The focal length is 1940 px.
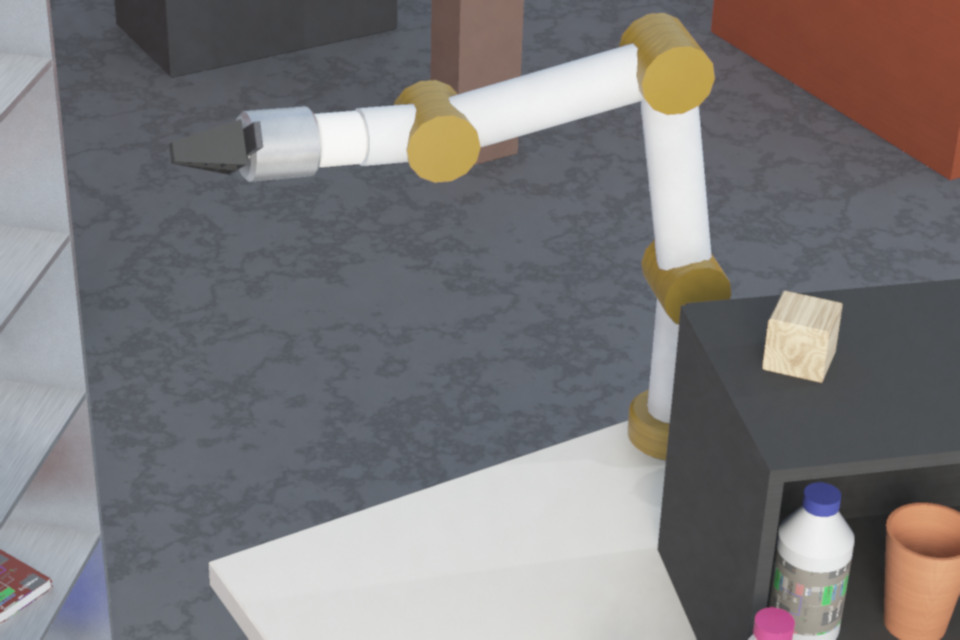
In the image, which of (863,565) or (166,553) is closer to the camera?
(863,565)

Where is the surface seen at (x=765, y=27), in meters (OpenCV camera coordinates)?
(0.615, -0.630, 4.173)

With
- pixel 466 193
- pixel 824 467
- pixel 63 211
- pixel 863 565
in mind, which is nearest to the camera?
pixel 824 467

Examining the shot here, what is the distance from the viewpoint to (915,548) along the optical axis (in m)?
1.669

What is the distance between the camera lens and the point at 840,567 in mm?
1603

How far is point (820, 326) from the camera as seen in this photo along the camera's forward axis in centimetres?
151.6

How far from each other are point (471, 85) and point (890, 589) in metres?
2.191

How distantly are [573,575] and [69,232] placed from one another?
0.805 meters

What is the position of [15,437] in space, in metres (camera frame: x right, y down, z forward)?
(-0.541, 0.137, 2.257)

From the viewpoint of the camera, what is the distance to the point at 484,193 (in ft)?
12.145

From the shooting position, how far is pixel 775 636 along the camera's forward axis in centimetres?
144.9

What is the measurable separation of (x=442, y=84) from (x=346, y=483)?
1.304 meters

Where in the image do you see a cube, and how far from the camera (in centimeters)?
(802, 336), 152.0 centimeters

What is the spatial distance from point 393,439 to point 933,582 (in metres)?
1.512

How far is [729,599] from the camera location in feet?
5.132

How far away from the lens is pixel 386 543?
5.796 ft

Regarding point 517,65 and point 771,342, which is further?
point 517,65

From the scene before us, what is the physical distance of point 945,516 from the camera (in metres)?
1.649
